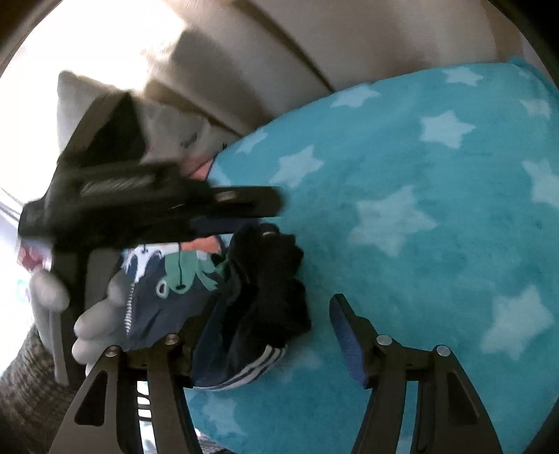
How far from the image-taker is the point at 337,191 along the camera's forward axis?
6.56 inches

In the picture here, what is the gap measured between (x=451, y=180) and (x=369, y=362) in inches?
5.16

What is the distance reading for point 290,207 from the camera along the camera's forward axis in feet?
0.629

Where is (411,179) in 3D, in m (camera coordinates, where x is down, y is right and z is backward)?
(-0.044, 0.098, -0.129)

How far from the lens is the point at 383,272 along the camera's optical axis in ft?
0.398

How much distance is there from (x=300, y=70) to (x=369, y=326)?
11.33 inches

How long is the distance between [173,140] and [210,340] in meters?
0.314

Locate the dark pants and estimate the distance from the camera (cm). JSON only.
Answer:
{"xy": [266, 290], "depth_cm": 12.7}

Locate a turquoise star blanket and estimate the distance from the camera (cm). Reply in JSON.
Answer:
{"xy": [419, 217], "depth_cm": 11.8}

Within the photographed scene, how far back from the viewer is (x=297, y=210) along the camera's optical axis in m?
0.185

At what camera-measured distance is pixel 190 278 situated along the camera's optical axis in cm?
22.8

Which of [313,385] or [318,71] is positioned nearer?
[313,385]

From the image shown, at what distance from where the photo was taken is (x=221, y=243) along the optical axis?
0.236 m

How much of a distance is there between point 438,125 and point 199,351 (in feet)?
0.741

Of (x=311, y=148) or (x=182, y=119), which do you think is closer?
(x=311, y=148)

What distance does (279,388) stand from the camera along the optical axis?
128 millimetres

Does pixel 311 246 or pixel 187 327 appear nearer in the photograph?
pixel 187 327

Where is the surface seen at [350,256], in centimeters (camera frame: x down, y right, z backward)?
(1.1, 5.0, -14.0)

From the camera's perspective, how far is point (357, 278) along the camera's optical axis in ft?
0.428

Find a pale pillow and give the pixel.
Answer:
[84,101]
